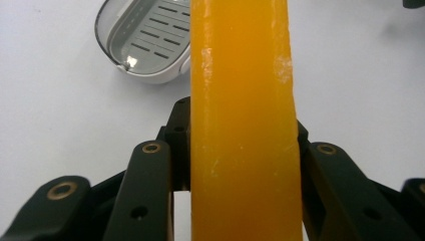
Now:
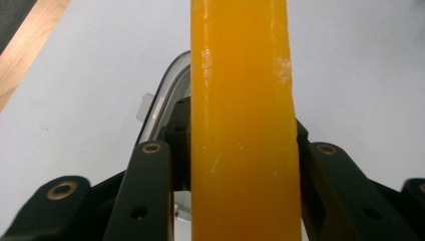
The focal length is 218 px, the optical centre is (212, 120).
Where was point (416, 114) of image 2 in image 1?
[349, 56]
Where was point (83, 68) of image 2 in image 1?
out of view
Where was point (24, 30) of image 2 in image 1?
out of view
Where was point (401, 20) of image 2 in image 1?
out of view
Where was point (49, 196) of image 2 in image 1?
on the gripper
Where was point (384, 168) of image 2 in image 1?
[312, 91]
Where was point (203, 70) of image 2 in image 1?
moved
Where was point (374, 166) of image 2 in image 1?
[304, 88]
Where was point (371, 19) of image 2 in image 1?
out of view
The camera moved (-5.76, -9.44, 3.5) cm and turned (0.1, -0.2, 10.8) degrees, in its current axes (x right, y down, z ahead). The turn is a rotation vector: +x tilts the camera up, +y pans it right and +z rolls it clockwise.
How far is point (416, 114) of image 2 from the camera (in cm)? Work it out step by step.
Same point in image 1: (349, 56)
Lens distortion: small
Without the rotation = (349, 56) rotated by (-0.1, 0.2, -10.8) degrees = (336, 32)
Parallax in y = 32 - 114 = -82 px
Pixels from centre = 32 - 120 = -88 px
Depth = (focal length × move down - pixels from centre × move ahead) / parallax = (218 × (-9.44) - (-88) × 3.5) / (-82) = (-2057.92 - (-308)) / (-82) = -1749.92 / (-82) = 21.3 cm
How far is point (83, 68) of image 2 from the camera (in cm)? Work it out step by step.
Same point in image 1: out of view, so can't triangulate
Depth by eye ≈ 23.3 cm
